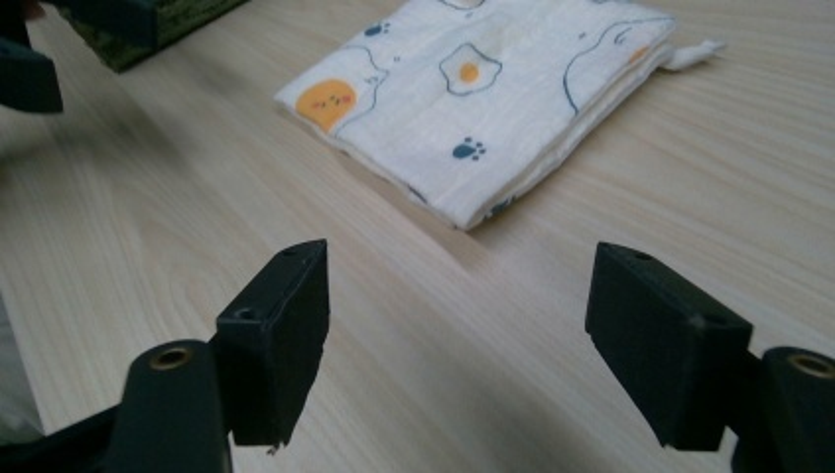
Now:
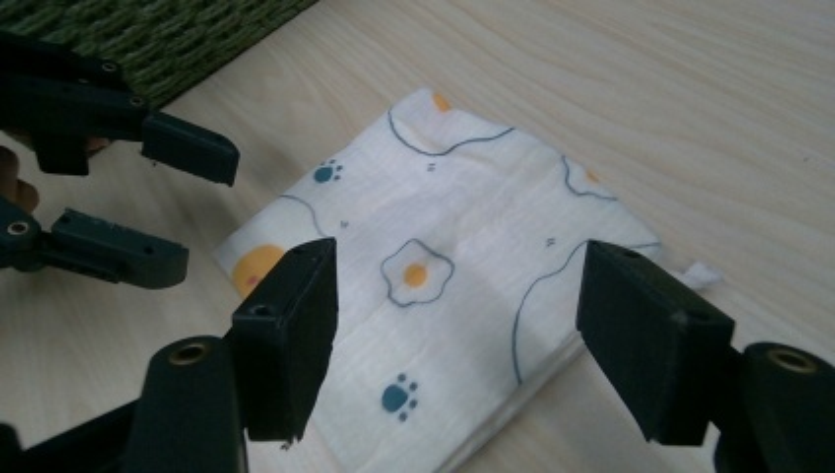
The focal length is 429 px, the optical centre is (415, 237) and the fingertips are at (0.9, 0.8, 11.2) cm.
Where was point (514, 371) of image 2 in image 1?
[571, 104]
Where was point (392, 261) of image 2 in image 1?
[449, 61]
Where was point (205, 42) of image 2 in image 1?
out of view
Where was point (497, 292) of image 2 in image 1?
[542, 71]
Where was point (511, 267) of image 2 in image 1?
[551, 56]
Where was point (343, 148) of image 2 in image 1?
[388, 18]
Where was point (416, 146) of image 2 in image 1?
[455, 4]
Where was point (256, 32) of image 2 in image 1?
out of view
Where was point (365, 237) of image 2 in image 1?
[419, 61]
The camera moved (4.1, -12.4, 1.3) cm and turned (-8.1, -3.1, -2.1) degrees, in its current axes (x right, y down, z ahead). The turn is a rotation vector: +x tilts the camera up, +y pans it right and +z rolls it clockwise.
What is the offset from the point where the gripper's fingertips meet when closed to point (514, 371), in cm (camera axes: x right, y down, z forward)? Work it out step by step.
In image 1: (571, 104)
Lens distortion: small
Corrected for the turn = (571, 104) rotated by (8.1, 3.1, 2.1) degrees = (614, 37)
Disparity in y = 37 − 371 = -334 px
Pixels from centre = 37 − 237 = -200 px
Depth = (focal length × move down − pixels from centre × move ahead) / disparity = (429 × (-12.4) − (-200) × 1.3) / (-334) = (-5319.6 − (-260)) / (-334) = -5059.6 / (-334) = 15.1 cm
Right of the camera = (x − centre x) × depth / focal length = (514 − 415) × 15.1 / 429 = 3.5 cm
Down from the camera = (y − centre y) × depth / focal length = (371 − 237) × 15.1 / 429 = 4.7 cm
Offset = (right, down, depth) − fingertips = (3.5, 4.7, 15.1) − (0.9, 0.8, 11.2) = (2.6, 3.9, 3.9) cm
Between the fingers? no
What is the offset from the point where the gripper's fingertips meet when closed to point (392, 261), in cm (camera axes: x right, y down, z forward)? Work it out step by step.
In image 1: (449, 61)
Lens distortion: small
Corrected for the turn = (449, 61) rotated by (8.1, 3.1, 2.1) degrees = (484, -14)
Disparity in y = -14 − 261 = -275 px
Pixels from centre = -14 − 237 = -251 px
Depth = (focal length × move down − pixels from centre × move ahead) / disparity = (429 × (-12.4) − (-251) × 1.3) / (-275) = (-5319.6 − (-326.3)) / (-275) = -4993.3 / (-275) = 18.2 cm
Right of the camera = (x − centre x) × depth / focal length = (392 − 415) × 18.2 / 429 = -1.0 cm
Down from the camera = (y − centre y) × depth / focal length = (261 − 237) × 18.2 / 429 = 1.0 cm
Offset = (right, down, depth) − fingertips = (-1.0, 1.0, 18.2) − (0.9, 0.8, 11.2) = (-1.9, 0.2, 7.0) cm
Between the fingers? no
